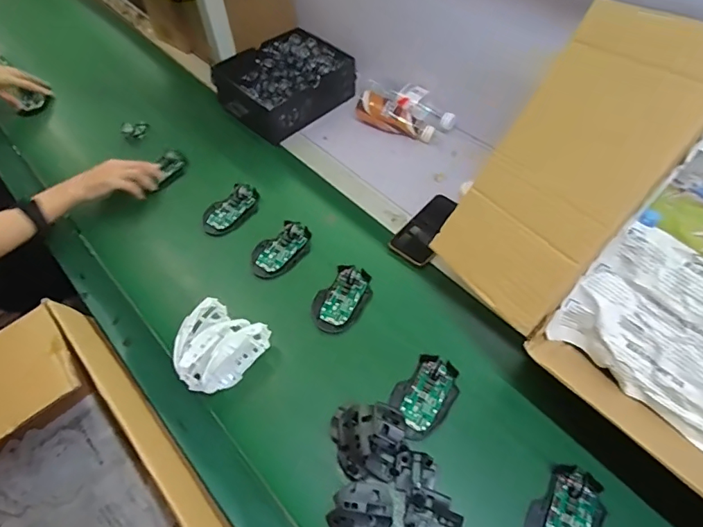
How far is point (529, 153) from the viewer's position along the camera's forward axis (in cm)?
49.7

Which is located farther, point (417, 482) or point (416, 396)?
point (416, 396)

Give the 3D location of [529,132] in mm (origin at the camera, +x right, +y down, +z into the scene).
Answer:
(194, -143, 501)

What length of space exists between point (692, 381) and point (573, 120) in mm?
312

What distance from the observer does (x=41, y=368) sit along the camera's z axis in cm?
57.9

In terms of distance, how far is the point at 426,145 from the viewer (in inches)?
36.07

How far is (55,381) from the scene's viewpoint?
1.854 ft

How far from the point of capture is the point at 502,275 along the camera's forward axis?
527mm

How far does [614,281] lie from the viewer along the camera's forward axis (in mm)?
533

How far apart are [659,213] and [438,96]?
579 mm

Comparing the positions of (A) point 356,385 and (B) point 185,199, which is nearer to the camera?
(A) point 356,385

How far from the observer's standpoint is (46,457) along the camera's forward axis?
77.7cm

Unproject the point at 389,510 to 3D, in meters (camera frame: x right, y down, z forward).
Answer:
(0.046, 0.294, 0.547)

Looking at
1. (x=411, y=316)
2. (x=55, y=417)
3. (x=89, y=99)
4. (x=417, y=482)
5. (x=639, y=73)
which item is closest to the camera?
(x=639, y=73)

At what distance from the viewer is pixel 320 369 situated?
0.77 meters

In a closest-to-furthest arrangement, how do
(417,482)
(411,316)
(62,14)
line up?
(417,482), (411,316), (62,14)

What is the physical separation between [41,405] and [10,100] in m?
0.75

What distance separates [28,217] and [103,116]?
0.49 metres

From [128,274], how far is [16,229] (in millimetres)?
175

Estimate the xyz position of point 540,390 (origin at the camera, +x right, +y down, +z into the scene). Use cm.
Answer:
(25.5, 17.2, 62.1)

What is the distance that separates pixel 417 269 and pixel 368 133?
0.33 m

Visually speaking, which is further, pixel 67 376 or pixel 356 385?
pixel 356 385

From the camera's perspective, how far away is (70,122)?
1.08 m
